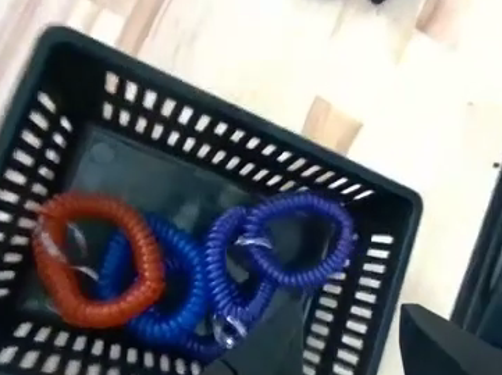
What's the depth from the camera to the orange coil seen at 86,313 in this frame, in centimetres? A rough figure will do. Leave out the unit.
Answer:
17
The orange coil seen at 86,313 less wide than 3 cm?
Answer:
No.
